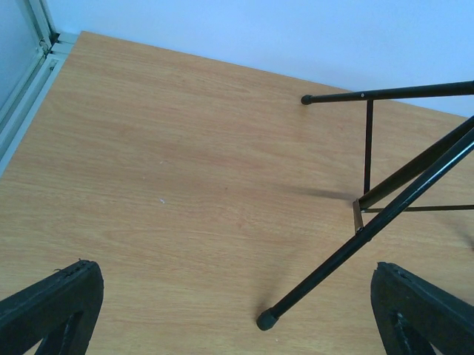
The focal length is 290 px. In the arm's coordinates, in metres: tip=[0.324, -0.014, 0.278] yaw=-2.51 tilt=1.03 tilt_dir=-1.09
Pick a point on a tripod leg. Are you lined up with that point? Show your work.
Tripod leg: at (267, 319)
Spot straight below the gripper: (177, 330)
Offset right in the image ≈ 0.098 m
Offset up in the image ≈ 0.012 m
Image right, in the arm's axes = (cos(yaw), sin(yaw)) = (cos(-2.51), sin(-2.51)) = (-0.807, -0.590)
Image up, in the arm's axes = (-sin(yaw), cos(yaw)) = (0.590, -0.807)
Move = offset right × image right + offset up × image up = 0.098 × (-0.807, -0.590) + 0.012 × (0.590, -0.807) = (-0.072, -0.068) m
Goal = tip + move = (0.324, -0.014) + (-0.072, -0.068) = (0.252, -0.082) m
Length of the move = √((-0.072)² + (-0.068)²) = 0.099 m
Lined up (within 0.02 m)? 0.099 ≥ 0.02, so no
